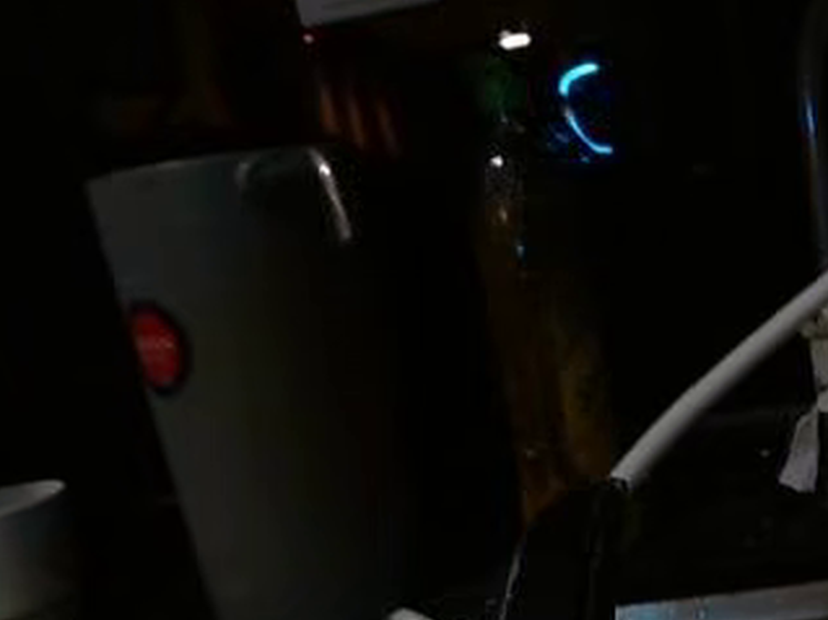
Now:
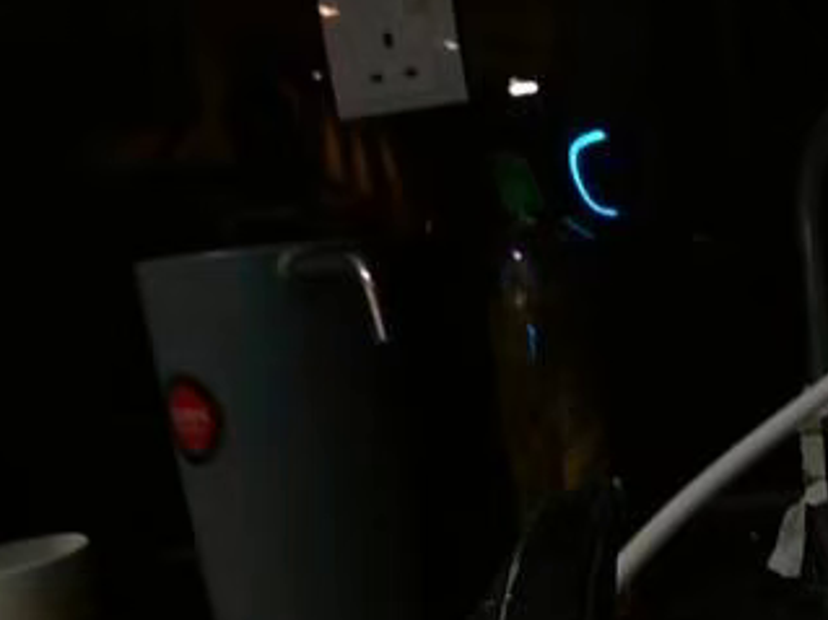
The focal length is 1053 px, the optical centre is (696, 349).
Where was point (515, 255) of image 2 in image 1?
[495, 162]
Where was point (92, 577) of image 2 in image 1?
[72, 524]
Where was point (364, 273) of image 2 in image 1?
[324, 169]
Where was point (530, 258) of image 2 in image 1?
[513, 164]
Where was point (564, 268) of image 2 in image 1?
[549, 171]
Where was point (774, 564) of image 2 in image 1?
[787, 478]
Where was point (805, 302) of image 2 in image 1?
[809, 196]
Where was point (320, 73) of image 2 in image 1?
out of view
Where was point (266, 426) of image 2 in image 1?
[236, 351]
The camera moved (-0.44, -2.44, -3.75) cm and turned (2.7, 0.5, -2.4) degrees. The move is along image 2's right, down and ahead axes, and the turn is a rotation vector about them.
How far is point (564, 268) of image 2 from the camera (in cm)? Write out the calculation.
Same point in image 1: (549, 171)
Lens distortion: small
Corrected for the turn = (549, 171) rotated by (-2.7, -0.5, 2.4) degrees = (547, 215)
Shift in y = 215 - 268 = -53 px
Pixels from centre = 215 - 349 = -134 px
Depth = (focal length × move down - pixels from centre × move ahead) / shift = (1053 × (-2.44) - (-134) × (-3.75)) / (-53) = (-2569.32 - 502.5) / (-53) = -3071.82 / (-53) = 58.0 cm
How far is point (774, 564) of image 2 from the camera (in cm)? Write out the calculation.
Same point in image 1: (787, 478)
Lens distortion: small
Corrected for the turn = (787, 478) rotated by (-2.7, -0.5, 2.4) degrees = (772, 532)
Shift in y = 532 - 564 = -32 px
Pixels from centre = 532 - 349 = 183 px
Depth = (focal length × move down - pixels from centre × move ahead) / shift = (1053 × (-2.44) - 183 × (-3.75)) / (-32) = (-2569.32 - (-686.25)) / (-32) = -1883.07 / (-32) = 58.8 cm
